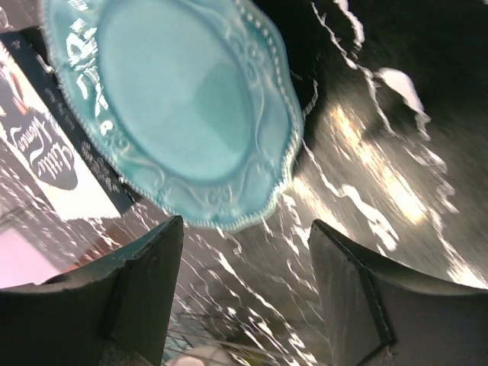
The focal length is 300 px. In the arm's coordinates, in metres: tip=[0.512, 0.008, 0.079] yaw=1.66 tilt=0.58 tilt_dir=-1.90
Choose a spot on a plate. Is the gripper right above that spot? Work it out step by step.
Plate: at (177, 87)
Where the gripper would land: (280, 181)
Error right in the image: about -0.084 m
Error up in the image: about 0.040 m
Image right, in the arm's axes = (cos(yaw), sin(yaw)) = (cos(1.66), sin(1.66)) = (-0.089, 0.996)
Image up, in the arm's axes = (-sin(yaw), cos(yaw)) = (-0.996, -0.089)
Move = error right * image right + error up * image up = -0.084 * (-0.089, 0.996) + 0.040 * (-0.996, -0.089) = (-0.032, -0.087) m
Target = tip + move = (0.512, 0.008) + (-0.032, -0.087) = (0.480, -0.079) m
Distance to move = sqrt((-0.032)^2 + (-0.087)^2) = 0.093 m
Lined up (within 0.02 m)? 0.093 >= 0.02, so no
